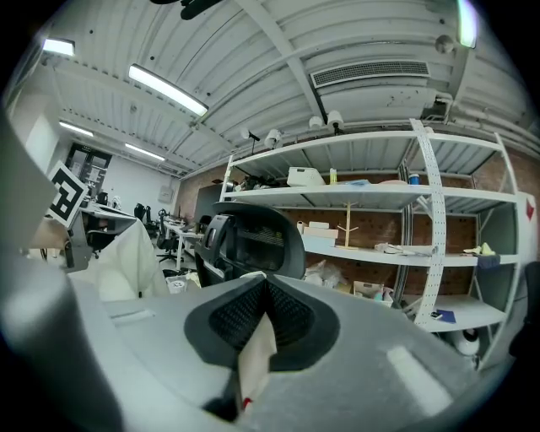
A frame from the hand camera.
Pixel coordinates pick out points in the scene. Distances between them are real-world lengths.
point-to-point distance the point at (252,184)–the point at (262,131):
1.4 m
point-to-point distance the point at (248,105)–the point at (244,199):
1.5 m
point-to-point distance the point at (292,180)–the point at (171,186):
5.2 m
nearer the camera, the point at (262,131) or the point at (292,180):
The point at (292,180)
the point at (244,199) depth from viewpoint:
1.6 m
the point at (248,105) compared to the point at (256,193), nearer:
The point at (256,193)
